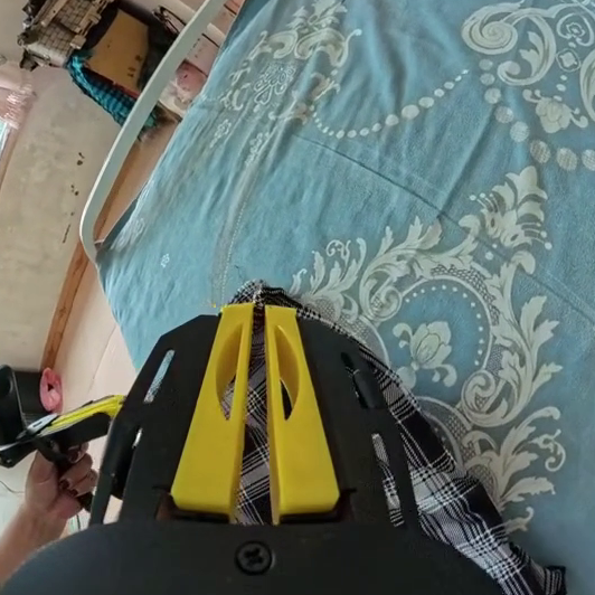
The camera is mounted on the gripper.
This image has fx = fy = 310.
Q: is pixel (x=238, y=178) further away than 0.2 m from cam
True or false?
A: true
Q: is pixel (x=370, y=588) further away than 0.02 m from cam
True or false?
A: true
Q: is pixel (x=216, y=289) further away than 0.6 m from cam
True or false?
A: false
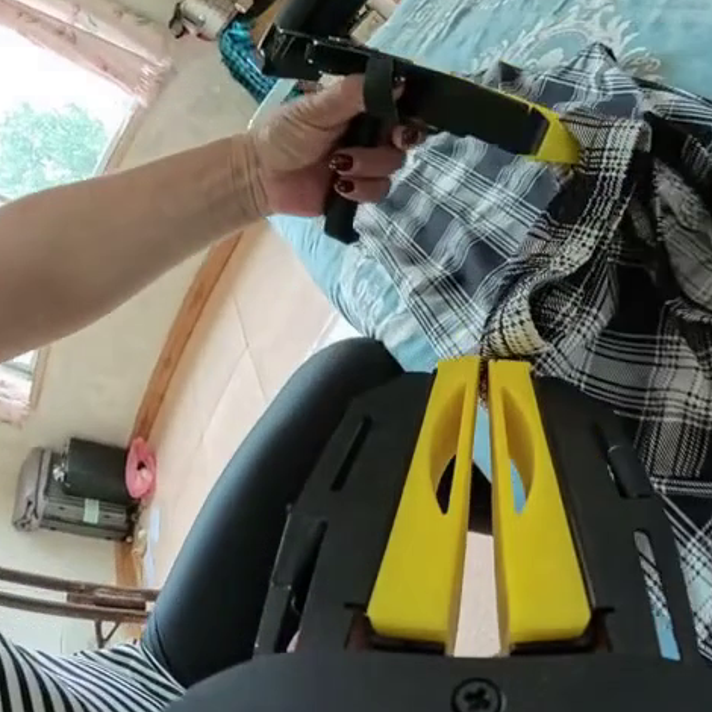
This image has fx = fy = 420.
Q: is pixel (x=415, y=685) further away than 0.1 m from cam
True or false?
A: false
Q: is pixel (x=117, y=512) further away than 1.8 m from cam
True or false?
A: true
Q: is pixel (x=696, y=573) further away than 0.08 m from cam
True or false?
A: true
